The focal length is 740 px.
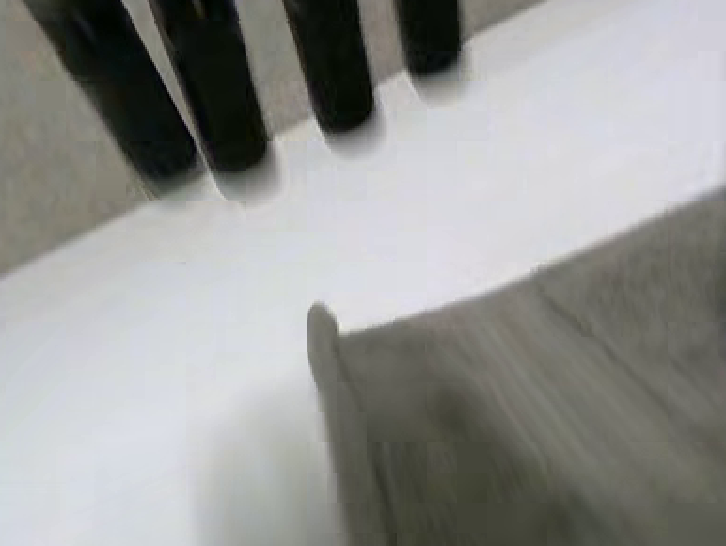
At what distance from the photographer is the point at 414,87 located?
2.204 ft

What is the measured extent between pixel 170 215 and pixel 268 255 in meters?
0.19

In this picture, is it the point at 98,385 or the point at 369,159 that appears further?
the point at 369,159

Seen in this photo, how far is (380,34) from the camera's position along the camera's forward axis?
0.72 meters

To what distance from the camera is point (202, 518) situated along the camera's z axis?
11.40 inches

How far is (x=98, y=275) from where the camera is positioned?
1.900 ft

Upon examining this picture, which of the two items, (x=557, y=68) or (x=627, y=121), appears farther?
(x=557, y=68)

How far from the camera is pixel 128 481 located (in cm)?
33.0

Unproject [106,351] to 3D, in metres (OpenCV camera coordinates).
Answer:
(-0.152, 0.047, 0.454)

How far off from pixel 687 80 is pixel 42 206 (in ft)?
1.76

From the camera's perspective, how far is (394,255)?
0.42 metres

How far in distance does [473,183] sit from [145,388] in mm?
224

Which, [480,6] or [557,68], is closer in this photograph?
[557,68]

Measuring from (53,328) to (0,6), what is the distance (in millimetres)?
280

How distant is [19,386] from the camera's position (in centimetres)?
45.9

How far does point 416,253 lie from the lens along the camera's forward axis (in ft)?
1.34

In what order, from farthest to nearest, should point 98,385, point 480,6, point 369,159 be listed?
point 480,6, point 369,159, point 98,385

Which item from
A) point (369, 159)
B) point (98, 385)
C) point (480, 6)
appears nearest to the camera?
point (98, 385)

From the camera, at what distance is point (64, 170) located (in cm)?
67.1

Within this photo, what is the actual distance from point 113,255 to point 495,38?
40.0 cm

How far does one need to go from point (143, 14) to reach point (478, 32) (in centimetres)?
31.9

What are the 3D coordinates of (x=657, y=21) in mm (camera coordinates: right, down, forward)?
(234, -200, 573)

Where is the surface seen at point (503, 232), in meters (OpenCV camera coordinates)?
(0.075, -0.021, 0.389)
